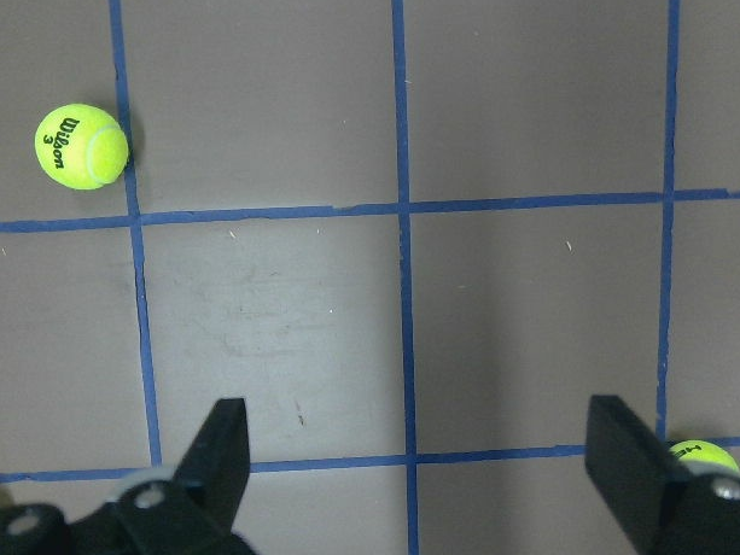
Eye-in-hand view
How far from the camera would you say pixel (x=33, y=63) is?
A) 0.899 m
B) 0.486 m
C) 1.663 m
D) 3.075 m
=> B) 0.486 m
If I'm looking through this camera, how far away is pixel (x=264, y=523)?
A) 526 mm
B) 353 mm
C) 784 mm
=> A) 526 mm
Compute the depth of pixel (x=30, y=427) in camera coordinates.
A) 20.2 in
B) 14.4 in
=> A) 20.2 in
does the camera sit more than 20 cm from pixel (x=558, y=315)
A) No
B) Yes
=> B) Yes
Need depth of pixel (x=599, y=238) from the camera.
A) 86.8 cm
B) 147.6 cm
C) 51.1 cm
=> C) 51.1 cm
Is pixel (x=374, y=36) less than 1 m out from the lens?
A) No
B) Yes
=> B) Yes
